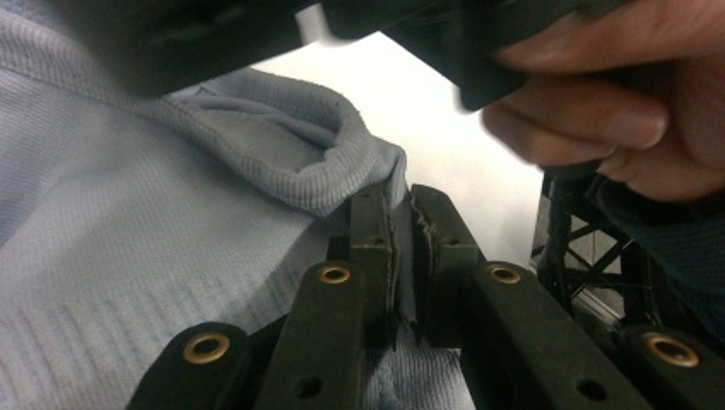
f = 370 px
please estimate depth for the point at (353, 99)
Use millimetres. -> Depth: 269 millimetres.
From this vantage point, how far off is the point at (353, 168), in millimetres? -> Around 117 millimetres.
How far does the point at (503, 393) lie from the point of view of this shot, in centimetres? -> I'd say 6.1 centimetres.
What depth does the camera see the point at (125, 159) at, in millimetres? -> Looks like 129 millimetres.
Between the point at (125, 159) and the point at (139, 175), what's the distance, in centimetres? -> Around 1.1 centimetres.
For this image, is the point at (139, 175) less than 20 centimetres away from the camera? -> yes
